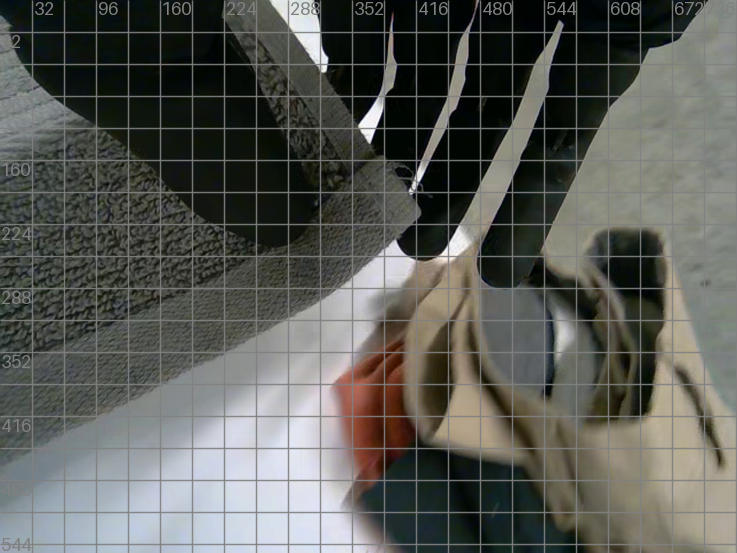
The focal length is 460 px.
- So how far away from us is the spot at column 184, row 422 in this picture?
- 0.198 m
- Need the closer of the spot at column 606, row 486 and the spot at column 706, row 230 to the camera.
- the spot at column 606, row 486
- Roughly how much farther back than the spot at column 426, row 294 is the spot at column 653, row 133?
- 0.233 m
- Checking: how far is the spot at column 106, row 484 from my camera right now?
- 0.171 m
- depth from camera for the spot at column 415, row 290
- 0.275 m
